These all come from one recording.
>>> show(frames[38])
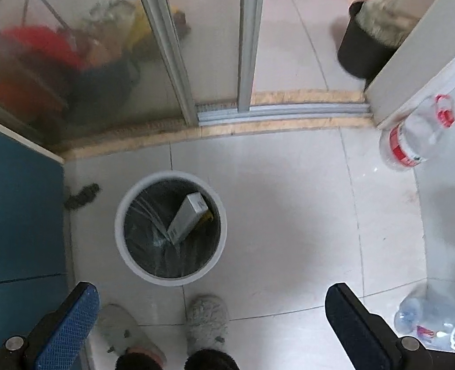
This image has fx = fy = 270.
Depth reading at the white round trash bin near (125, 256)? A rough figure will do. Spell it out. fifty-six centimetres
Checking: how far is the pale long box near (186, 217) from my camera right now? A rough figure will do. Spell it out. sixty-three centimetres
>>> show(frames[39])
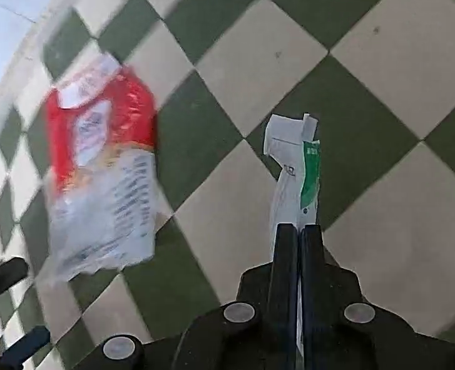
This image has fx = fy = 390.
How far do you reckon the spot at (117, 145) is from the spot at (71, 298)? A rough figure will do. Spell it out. fifteen centimetres
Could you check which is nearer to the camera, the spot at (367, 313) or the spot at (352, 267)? the spot at (367, 313)
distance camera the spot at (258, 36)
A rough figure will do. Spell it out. twenty-four centimetres
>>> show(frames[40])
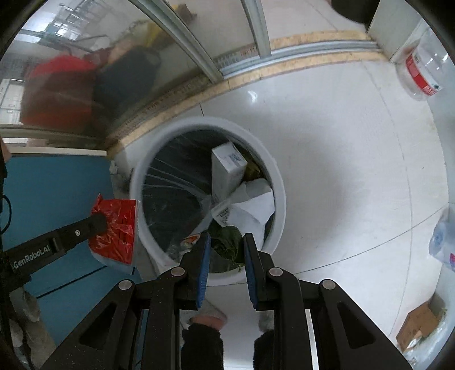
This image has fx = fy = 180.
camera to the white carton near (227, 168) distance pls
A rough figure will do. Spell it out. twenty-two centimetres
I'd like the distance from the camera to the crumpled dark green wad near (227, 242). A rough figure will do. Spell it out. thirteen centimetres
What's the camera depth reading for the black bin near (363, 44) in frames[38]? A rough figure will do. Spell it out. seventy-seven centimetres
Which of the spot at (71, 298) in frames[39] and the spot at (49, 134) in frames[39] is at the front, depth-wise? the spot at (71, 298) in frames[39]
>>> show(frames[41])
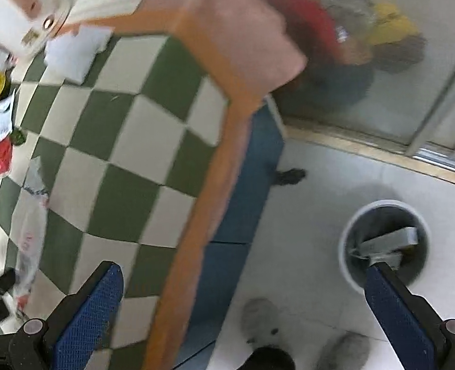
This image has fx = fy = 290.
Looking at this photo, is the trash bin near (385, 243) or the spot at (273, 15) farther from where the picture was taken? the trash bin near (385, 243)
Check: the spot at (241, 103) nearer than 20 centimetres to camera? no
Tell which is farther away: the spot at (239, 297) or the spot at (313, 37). the spot at (239, 297)
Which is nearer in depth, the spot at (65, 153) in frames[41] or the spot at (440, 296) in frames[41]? the spot at (65, 153) in frames[41]
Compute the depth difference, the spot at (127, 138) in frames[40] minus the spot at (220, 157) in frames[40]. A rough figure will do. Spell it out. thirty-five centimetres
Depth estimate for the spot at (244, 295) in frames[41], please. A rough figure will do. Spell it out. ninety-four centimetres
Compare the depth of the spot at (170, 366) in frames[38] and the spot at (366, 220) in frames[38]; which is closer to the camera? the spot at (170, 366) in frames[38]
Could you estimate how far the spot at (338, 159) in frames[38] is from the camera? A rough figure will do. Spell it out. eighty-seven centimetres
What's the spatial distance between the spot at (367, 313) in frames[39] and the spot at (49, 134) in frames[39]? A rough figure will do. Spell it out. thirty-nine centimetres
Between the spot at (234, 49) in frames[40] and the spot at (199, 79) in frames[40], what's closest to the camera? the spot at (234, 49) in frames[40]
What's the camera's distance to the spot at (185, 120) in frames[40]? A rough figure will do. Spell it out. twenty-two centimetres
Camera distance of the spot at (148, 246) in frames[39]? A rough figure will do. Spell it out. twenty-seven centimetres
